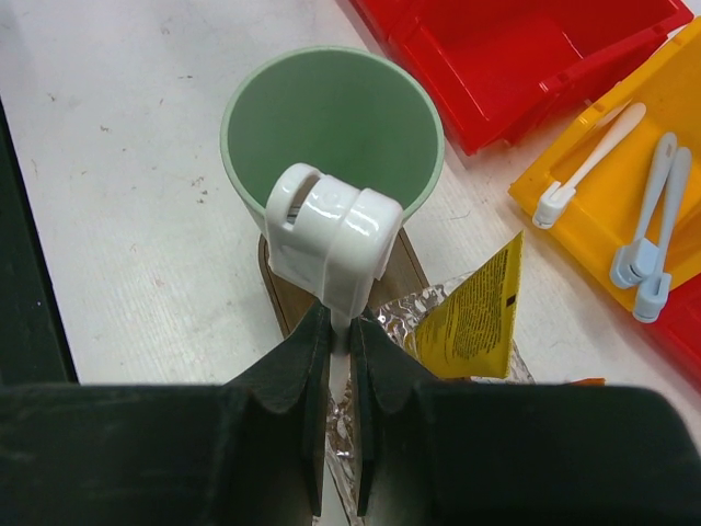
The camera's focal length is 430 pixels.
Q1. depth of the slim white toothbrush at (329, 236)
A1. I'd say 6.8 centimetres.

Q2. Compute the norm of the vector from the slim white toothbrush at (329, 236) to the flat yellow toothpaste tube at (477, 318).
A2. Best guess: 9.8 centimetres.

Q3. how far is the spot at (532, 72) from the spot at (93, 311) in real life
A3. Best guess: 40.0 centimetres.

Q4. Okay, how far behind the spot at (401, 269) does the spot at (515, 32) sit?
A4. Approximately 9.8 centimetres.

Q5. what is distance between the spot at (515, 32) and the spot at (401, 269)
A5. My estimate is 26.1 centimetres.

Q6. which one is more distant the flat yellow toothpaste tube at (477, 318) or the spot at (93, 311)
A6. The spot at (93, 311).

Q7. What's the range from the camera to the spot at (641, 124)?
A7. Somewhere near 36.6 centimetres.

